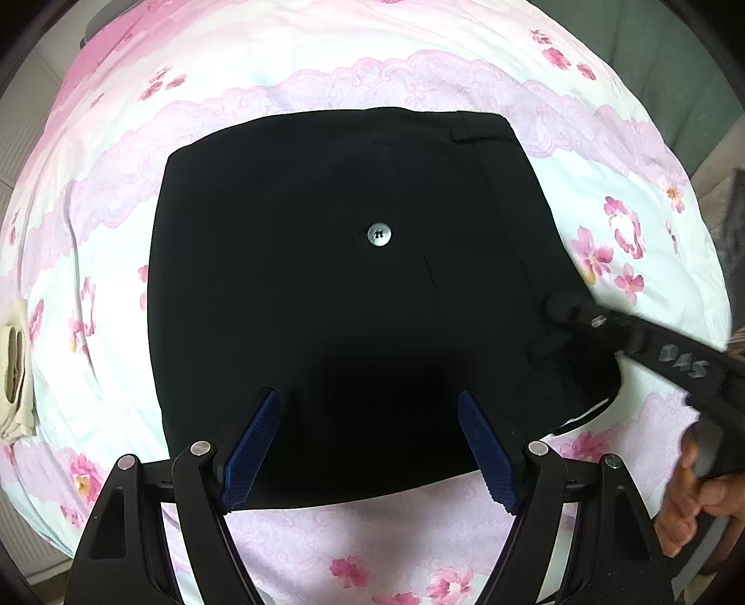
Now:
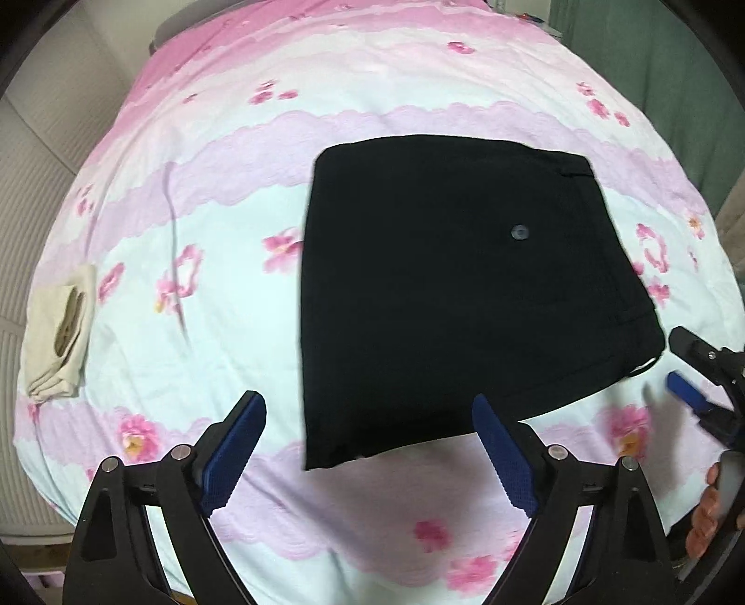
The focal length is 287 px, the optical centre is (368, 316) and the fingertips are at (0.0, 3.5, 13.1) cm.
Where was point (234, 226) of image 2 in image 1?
[118, 253]
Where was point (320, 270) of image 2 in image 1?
[163, 301]
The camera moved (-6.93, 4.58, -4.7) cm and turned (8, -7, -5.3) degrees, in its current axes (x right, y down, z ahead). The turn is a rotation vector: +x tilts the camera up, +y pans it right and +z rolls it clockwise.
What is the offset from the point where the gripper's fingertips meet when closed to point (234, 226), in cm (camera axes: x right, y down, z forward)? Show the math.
Same point in image 1: (118, 253)
Lens distortion: too large to triangulate
Depth ≈ 28.1 cm
Right of the camera ≈ -14.8 cm
Down from the camera ≈ -9.8 cm
Offset = (right, down, depth) - fingertips = (-14.8, -9.8, 28.1) - (0.0, 3.5, 13.1) = (-14.8, -13.3, 15.0) cm
Between the fingers? no
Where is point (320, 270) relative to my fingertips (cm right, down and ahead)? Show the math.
Same point in image 1: (163, 301)
Lens distortion: too large to triangulate
Depth ≈ 23.9 cm
Right of the camera = (x - centre x) · depth / focal length = (320 - 368) · 23.9 / 287 = -4.0 cm
Down from the camera = (y - centre y) · depth / focal length = (270 - 316) · 23.9 / 287 = -3.8 cm
Offset = (right, down, depth) - fingertips = (-4.0, -3.8, 23.9) - (0.0, 3.5, 13.1) = (-4.0, -7.3, 10.8) cm
Between the fingers? no
